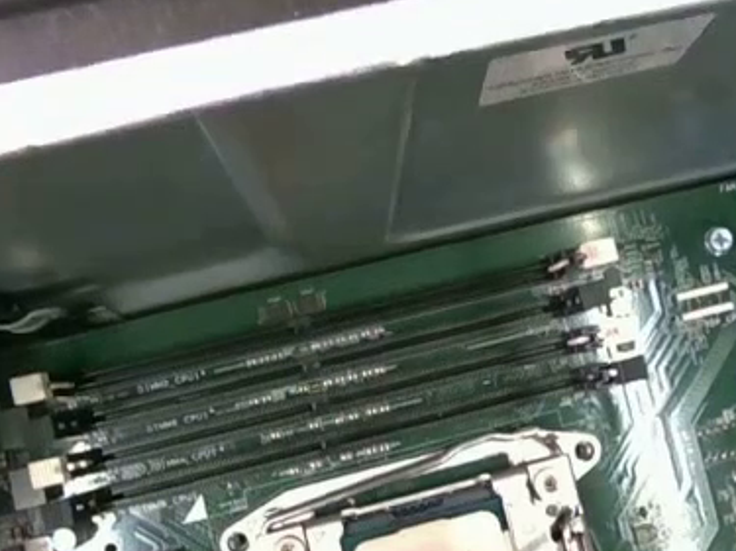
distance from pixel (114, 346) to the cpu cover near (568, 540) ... 12.8 cm.
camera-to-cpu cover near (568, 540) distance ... 19.3 cm.
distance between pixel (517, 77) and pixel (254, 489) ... 13.4 cm.
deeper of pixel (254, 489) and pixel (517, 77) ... Pixel (254, 489).
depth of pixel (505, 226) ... 20.4 cm.
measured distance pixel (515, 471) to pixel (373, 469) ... 3.7 cm.
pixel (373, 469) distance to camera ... 19.9 cm.
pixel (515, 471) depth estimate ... 19.6 cm.
